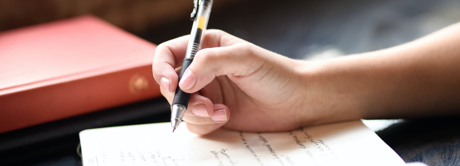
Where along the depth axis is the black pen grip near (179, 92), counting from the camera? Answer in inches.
roughly 13.5 inches
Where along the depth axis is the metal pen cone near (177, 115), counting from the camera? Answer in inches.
roughly 12.8 inches
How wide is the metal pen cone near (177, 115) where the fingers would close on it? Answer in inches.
roughly 0.3 inches
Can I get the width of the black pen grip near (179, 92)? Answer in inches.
roughly 0.4 inches
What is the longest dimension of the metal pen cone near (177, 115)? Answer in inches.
roughly 0.8 inches
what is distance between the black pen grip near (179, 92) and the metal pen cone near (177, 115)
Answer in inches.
roughly 0.9 inches
